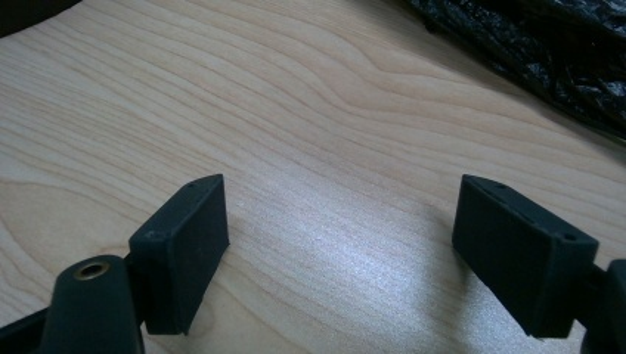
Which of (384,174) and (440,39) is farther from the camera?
(440,39)

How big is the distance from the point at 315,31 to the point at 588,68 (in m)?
0.113

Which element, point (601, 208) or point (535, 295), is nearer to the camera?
point (535, 295)

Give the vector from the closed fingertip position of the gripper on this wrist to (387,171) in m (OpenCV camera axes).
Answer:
(0.019, -0.008, 0.006)

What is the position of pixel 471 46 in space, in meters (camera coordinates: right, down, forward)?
(0.072, -0.059, 0.144)

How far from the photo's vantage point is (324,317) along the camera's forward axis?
0.310ft

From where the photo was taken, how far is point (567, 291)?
61 millimetres

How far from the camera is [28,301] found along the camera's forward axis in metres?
0.096

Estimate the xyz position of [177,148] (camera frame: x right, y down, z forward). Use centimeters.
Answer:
(-5.2, -1.1, 12.3)

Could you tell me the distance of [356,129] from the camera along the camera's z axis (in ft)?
0.419

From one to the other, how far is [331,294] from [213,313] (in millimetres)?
36

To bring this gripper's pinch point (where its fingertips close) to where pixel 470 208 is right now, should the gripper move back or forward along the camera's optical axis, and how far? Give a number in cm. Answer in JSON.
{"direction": "back", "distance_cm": 2.9}

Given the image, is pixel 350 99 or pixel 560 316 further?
pixel 350 99

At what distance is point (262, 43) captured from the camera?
151mm

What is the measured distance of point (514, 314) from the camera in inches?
2.71

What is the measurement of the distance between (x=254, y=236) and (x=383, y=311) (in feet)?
0.152

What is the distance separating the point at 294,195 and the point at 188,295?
2.10 inches

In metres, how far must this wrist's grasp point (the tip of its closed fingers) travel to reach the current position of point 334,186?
0.004

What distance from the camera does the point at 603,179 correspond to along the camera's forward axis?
0.385 ft

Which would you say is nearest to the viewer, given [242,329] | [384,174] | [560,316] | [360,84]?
[560,316]

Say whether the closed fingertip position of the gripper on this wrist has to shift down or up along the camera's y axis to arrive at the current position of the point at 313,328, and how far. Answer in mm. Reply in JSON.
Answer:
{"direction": "down", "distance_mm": 38}

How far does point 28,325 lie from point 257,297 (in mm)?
54

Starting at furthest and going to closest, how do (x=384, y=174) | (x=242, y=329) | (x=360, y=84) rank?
(x=360, y=84) > (x=384, y=174) > (x=242, y=329)

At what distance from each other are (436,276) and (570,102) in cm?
9.1

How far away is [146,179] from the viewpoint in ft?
0.381

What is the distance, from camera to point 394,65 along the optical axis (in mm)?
145

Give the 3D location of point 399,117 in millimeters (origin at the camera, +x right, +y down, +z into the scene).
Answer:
(35, -24, 131)
